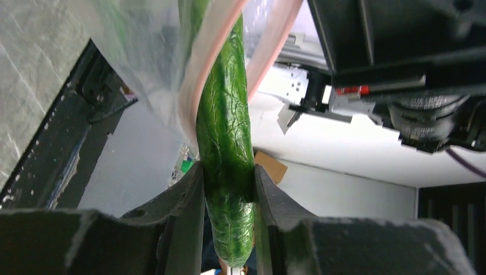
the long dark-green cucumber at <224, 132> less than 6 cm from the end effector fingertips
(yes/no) yes
